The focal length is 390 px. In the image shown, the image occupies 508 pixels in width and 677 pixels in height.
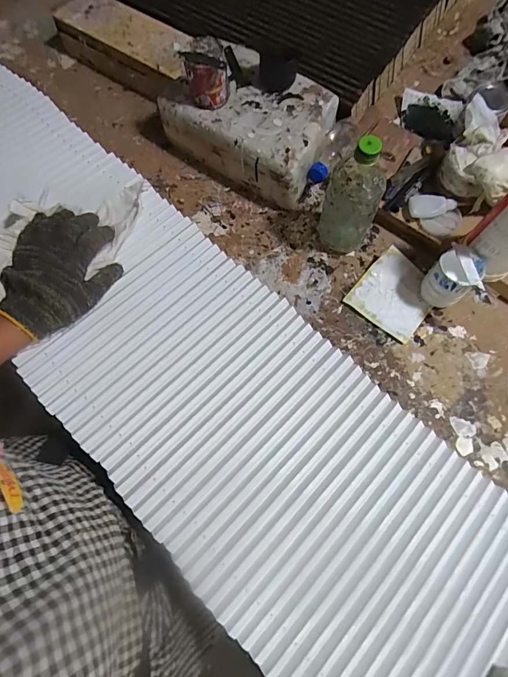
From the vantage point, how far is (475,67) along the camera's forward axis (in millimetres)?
656

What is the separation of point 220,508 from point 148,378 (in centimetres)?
16.8

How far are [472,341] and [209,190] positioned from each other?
47.9 centimetres

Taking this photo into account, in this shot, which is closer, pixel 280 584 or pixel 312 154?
pixel 280 584

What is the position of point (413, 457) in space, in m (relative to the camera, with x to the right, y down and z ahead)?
(0.178, 0.133, 0.432)

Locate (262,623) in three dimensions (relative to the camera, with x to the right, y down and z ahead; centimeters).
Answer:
(0.9, 27.3, 37.0)

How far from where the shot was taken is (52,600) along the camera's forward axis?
0.220 m

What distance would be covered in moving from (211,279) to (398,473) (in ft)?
1.055

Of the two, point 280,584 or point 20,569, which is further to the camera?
point 280,584

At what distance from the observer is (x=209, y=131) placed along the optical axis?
0.572 meters

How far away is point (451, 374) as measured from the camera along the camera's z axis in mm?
565

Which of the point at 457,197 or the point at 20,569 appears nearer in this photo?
the point at 20,569

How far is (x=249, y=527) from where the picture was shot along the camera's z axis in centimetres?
40.5

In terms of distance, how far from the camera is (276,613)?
374mm

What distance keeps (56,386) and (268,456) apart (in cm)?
25.6

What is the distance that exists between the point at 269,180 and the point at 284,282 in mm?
155

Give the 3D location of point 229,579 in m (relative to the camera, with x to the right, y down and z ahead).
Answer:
(-0.024, 0.239, 0.384)

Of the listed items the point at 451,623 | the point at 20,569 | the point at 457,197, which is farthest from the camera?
the point at 457,197

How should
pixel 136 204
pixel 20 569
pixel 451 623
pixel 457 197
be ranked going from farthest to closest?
pixel 457 197, pixel 136 204, pixel 451 623, pixel 20 569

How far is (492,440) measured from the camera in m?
0.534

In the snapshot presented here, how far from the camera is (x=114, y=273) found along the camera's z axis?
0.482 metres

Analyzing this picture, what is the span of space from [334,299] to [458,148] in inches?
10.72

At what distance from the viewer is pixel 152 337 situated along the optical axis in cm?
47.7
